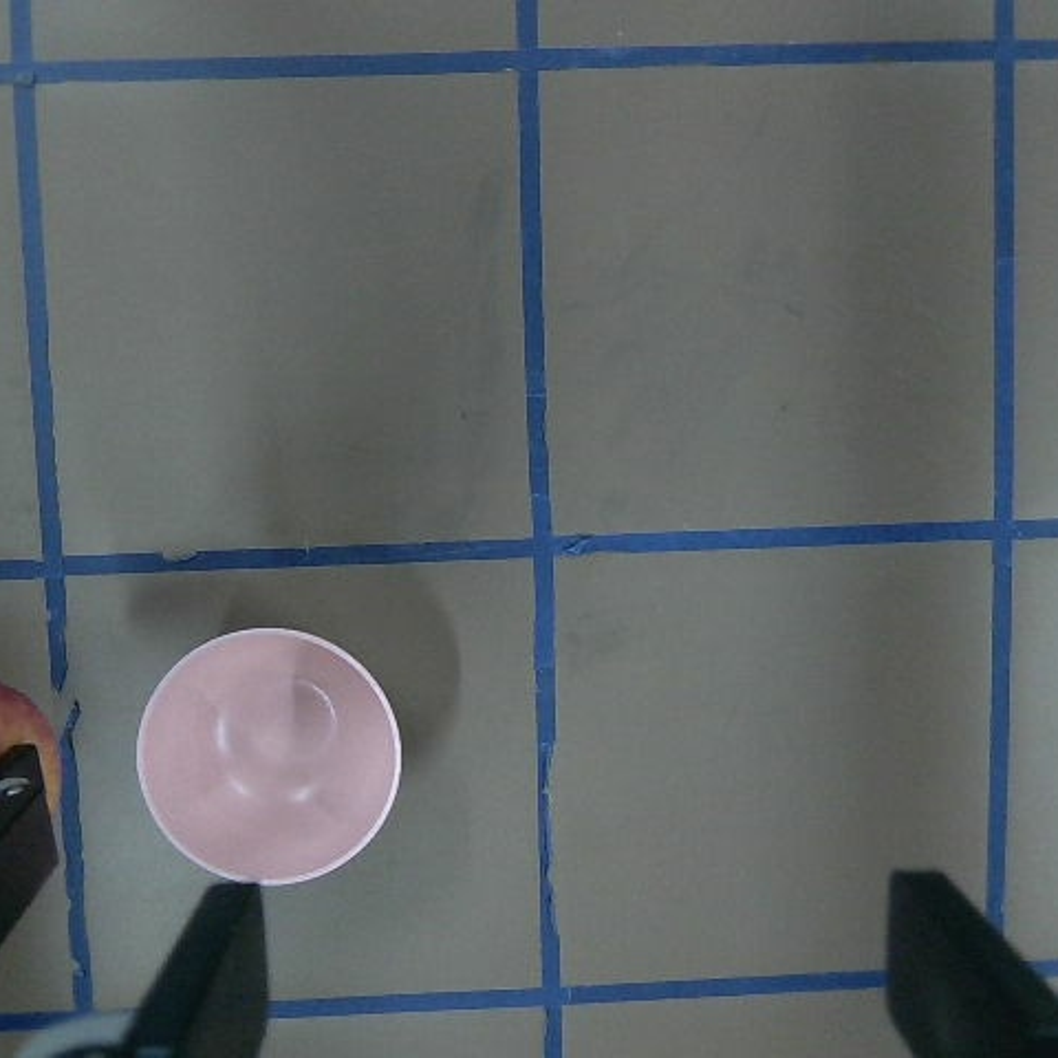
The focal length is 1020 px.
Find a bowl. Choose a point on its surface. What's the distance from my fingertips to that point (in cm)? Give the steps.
Where the fingertips would meet: pixel (570, 901), depth ≈ 16.0 cm
Bowl: pixel (265, 739), depth ≈ 51.8 cm
Forward = object depth − fingertip depth = 51.8 − 16.0 = 35.8 cm
Right of the fingertips ≈ -12.7 cm
Down from the fingertips ≈ 4.7 cm
Distance = √(forward² + right² + down²) = √(35.8² + (-12.7)² + 4.7²) = 38.3 cm
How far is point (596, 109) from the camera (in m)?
0.50
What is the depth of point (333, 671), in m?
0.50
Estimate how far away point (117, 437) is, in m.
0.50
